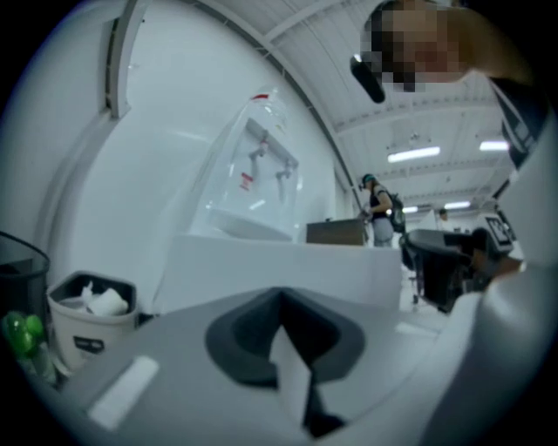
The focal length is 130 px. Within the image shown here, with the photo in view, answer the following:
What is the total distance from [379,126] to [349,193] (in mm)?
2035

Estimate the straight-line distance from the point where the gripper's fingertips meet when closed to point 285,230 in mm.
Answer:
283

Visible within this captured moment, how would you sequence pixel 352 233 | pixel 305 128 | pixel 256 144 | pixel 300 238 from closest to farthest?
1. pixel 256 144
2. pixel 352 233
3. pixel 300 238
4. pixel 305 128

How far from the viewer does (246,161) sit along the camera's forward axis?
12.90 inches

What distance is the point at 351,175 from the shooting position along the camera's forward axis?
3067mm

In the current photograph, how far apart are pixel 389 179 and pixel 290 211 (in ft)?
13.051

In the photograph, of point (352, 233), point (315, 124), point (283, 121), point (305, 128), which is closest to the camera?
point (283, 121)

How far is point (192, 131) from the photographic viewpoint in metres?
0.465

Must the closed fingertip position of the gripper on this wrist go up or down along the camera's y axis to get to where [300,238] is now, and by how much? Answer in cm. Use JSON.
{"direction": "down", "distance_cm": 7.3}

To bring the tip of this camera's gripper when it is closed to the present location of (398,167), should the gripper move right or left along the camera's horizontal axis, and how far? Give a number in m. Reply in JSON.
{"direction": "right", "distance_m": 3.068}

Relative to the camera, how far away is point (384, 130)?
1833mm

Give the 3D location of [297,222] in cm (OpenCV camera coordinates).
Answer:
(13.7, -0.3, 106.3)

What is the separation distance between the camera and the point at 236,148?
30.3 cm

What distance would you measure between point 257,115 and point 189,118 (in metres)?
0.421

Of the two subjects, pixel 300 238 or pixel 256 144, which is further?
pixel 300 238

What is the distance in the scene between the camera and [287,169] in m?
0.396

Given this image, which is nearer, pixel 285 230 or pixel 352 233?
pixel 285 230

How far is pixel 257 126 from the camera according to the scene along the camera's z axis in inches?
13.07

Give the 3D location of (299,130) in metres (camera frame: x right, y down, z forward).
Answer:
(0.214, -1.073, 1.326)

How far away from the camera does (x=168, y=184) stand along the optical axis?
39.7 centimetres

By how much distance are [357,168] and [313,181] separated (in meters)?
2.524

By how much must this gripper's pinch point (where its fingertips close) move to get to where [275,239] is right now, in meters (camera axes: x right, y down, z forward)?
(-0.022, -0.015, 0.199)

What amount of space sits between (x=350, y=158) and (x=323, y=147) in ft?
4.327

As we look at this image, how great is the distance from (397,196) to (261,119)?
1678 mm

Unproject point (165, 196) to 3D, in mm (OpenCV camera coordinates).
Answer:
(-424, -98, 386)

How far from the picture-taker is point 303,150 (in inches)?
52.34
